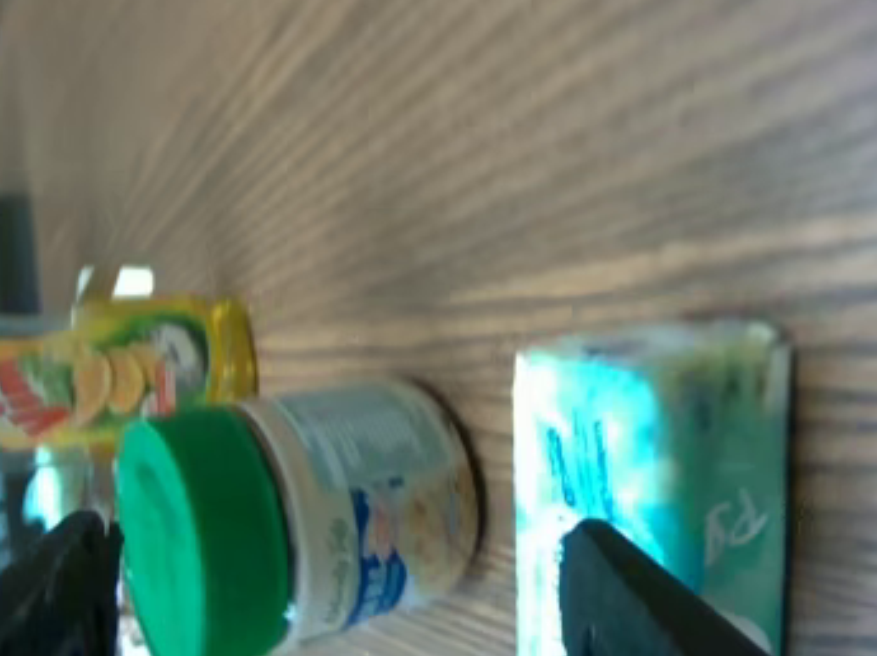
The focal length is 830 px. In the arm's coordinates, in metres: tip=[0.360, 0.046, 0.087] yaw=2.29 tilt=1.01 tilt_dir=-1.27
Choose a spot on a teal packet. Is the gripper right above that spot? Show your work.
Teal packet: pixel (654, 403)
Going straight down, the gripper lands at: (688, 460)
Error right in the picture: about -0.003 m
Error up in the picture: about 0.009 m
Picture right, in the arm's axes = (cos(yaw), sin(yaw)) = (cos(2.29), sin(2.29)) = (-0.659, 0.752)
Picture up, in the arm's axes = (-sin(yaw), cos(yaw)) = (-0.752, -0.659)
Move = error right * picture right + error up * picture up = -0.003 * (-0.659, 0.752) + 0.009 * (-0.752, -0.659) = (-0.005, -0.008) m
Goal = tip + move = (0.360, 0.046) + (-0.005, -0.008) = (0.355, 0.038) m
Length of the move = sqrt((-0.005)^2 + (-0.008)^2) = 0.009 m
Lined up (within 0.02 m)? 0.009 < 0.02, so yes
